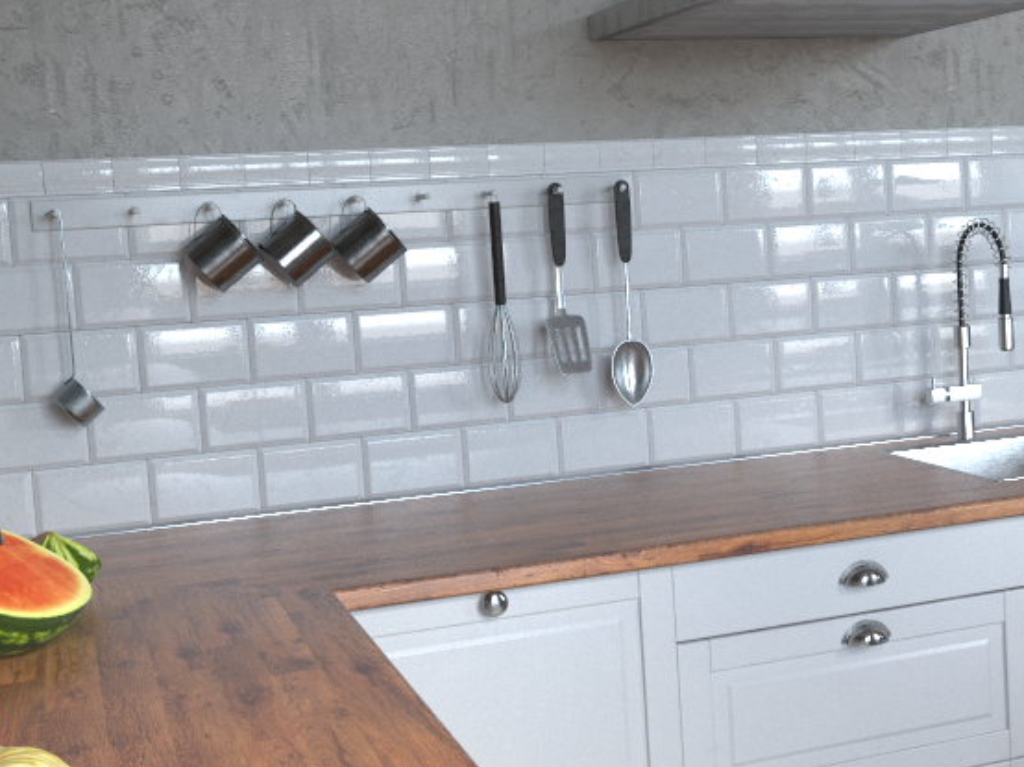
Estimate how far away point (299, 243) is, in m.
2.91
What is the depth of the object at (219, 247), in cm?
291.6
